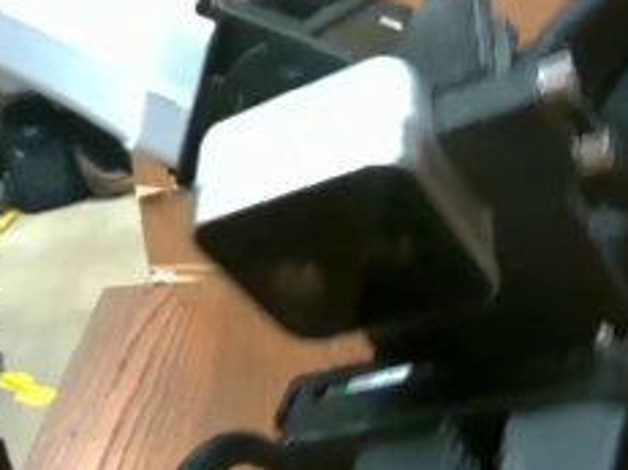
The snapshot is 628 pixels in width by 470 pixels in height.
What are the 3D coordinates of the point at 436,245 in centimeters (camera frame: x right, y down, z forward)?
(1.9, 0.2, 14.5)

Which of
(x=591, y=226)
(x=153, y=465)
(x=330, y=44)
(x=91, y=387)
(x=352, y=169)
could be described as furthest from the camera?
(x=91, y=387)

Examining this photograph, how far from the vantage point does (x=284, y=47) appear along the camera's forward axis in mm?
237

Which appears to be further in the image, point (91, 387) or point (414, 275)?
point (91, 387)

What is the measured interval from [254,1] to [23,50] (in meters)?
0.077

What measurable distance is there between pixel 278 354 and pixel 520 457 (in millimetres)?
702

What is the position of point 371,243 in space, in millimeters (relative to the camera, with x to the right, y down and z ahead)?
(9, 1, 145)

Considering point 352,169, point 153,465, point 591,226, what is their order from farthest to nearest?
1. point 153,465
2. point 591,226
3. point 352,169

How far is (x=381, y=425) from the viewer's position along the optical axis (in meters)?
0.170

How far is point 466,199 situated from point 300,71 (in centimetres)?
10.3

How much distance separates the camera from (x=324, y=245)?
0.145 metres

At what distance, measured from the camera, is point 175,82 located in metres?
0.253

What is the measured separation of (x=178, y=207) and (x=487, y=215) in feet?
2.849

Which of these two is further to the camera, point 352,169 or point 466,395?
point 466,395

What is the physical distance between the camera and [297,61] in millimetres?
237

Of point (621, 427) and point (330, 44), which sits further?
point (330, 44)

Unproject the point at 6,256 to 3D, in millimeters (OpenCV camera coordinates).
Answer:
(-1213, 84, 3360)

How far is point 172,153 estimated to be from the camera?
26.0 centimetres

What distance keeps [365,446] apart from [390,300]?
3.3cm

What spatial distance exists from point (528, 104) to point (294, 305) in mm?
51

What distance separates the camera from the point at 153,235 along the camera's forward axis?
101.3 cm

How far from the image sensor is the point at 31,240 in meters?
3.491

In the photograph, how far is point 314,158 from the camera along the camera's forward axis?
0.450 ft
